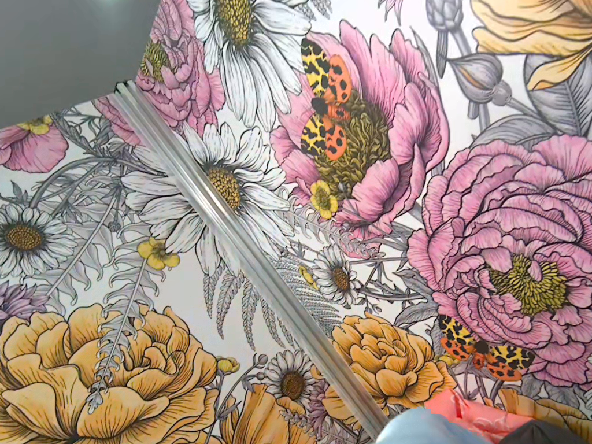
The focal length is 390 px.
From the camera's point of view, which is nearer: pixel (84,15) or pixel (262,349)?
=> pixel (262,349)
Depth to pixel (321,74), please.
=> 555 millimeters
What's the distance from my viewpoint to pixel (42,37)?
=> 2000 millimeters
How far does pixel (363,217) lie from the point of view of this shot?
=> 619 millimeters
